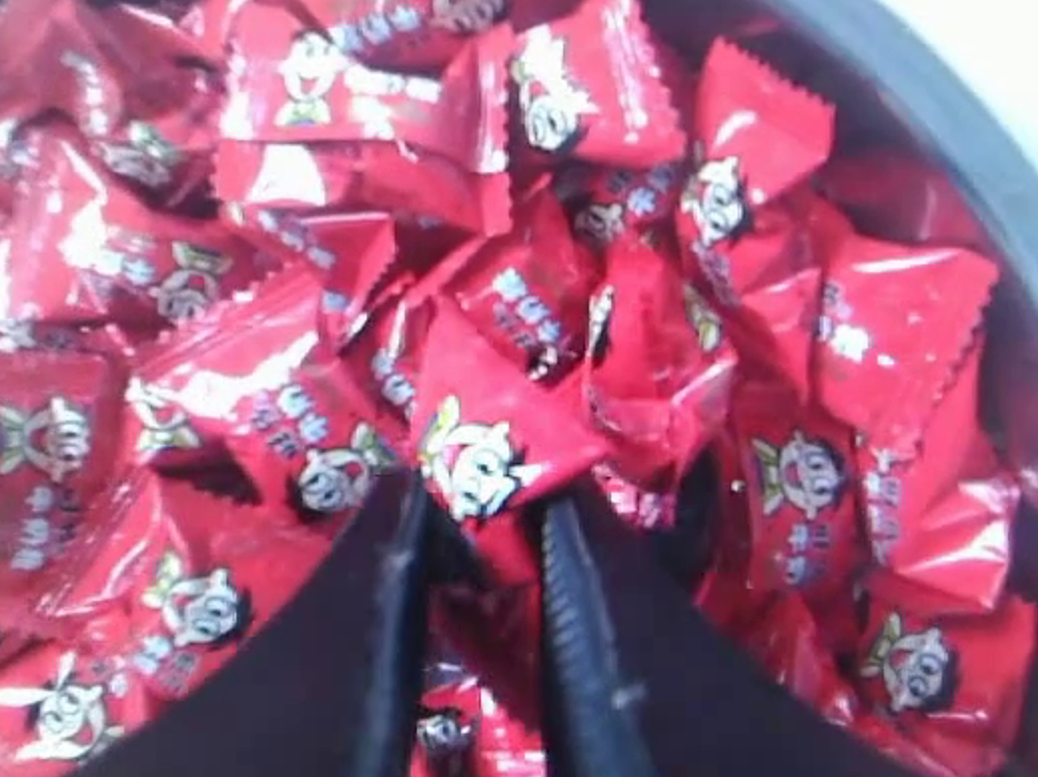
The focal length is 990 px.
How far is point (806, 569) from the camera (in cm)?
14.7
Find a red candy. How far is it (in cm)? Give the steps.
Location: (594, 97)
Edge pixels: (518, 105), (657, 59)
Apparent size = sqrt((657 - 518)^2 + (105 - 59)^2) = 146 px
Actual size ≈ 2.0 cm
Depth = focal length * actual size / apparent size = 990 * 2.0 / 146 = 13.6 cm
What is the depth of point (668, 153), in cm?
13.1
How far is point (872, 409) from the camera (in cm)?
13.6
